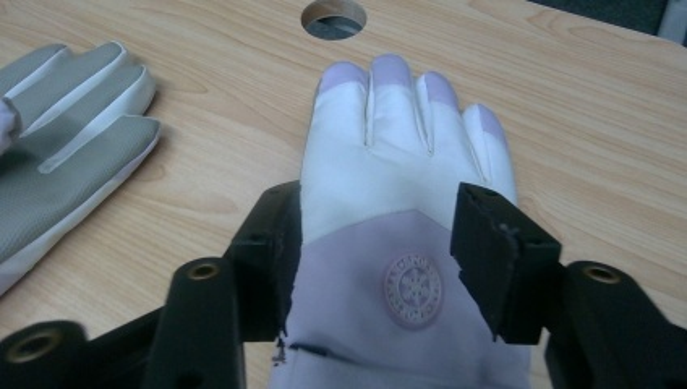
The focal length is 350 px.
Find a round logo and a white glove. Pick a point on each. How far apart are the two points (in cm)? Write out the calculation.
Round logo: at (413, 292), depth ~ 14.0 cm
White glove: at (405, 162), depth ~ 16.2 cm
Offset across the image ~ 5.3 cm
Depth offset = 16.2 - 14.0 = 2.2 cm
Distance = sqrt(offset across the image**2 + depth offset**2) = sqrt(5.3**2 + 2.2**2) = 5.7 cm
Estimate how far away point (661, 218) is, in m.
0.19
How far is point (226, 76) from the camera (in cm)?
24.1
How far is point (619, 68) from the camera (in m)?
0.24
